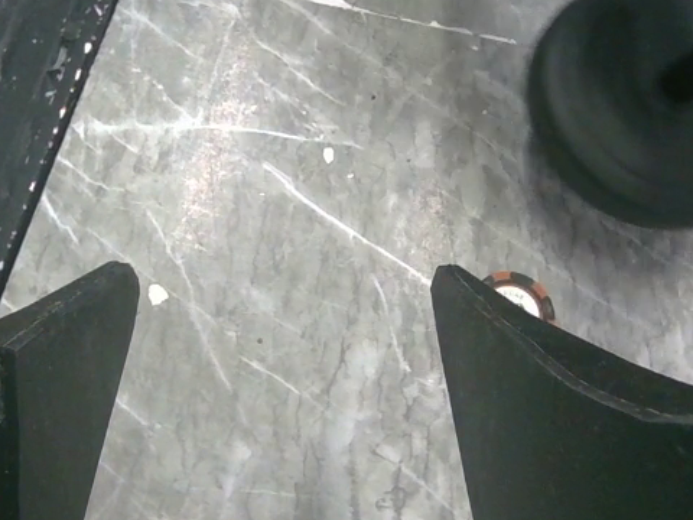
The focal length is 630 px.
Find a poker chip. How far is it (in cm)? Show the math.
Location: (527, 286)
Endpoints: (495, 273), (554, 311)
Size in the image = sqrt((554 - 495)^2 + (311 - 273)^2) = 70 px
Actual size ≈ 3.1 cm
Distance = focal length * actual size / size in the image = 630 * 3.1 / 70 = 27.9 cm
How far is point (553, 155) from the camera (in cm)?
27.2
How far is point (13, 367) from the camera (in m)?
0.089
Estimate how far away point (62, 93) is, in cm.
32.7
